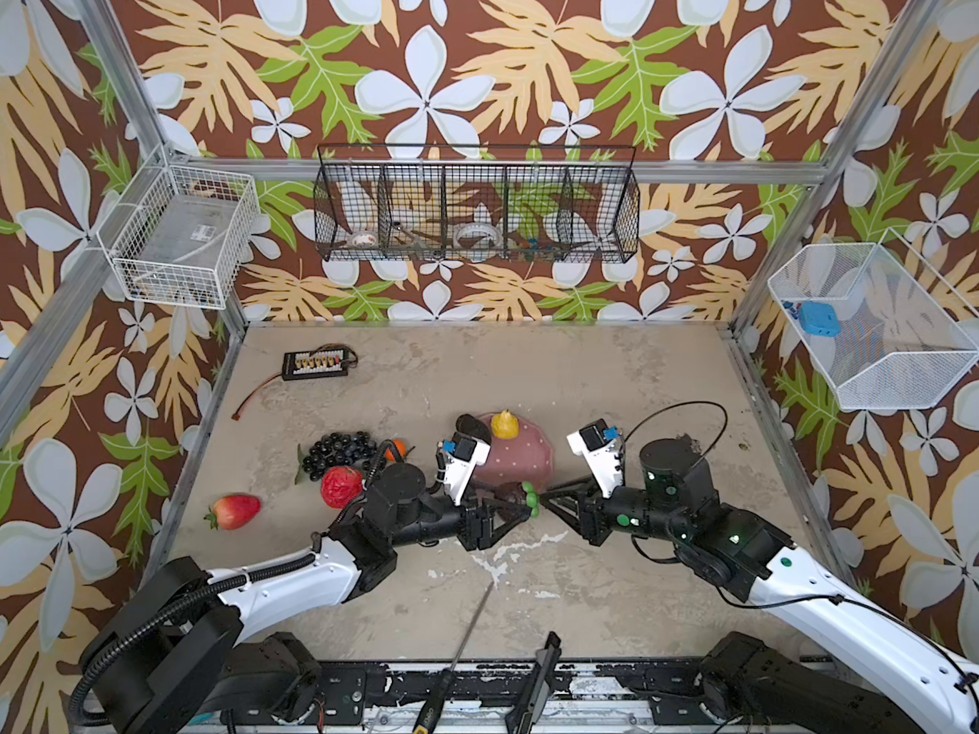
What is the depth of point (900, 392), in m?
0.80
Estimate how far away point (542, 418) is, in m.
1.06
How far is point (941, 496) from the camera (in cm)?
72.9
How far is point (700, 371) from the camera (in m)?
1.15
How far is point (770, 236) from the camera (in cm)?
108.2
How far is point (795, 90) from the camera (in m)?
0.86
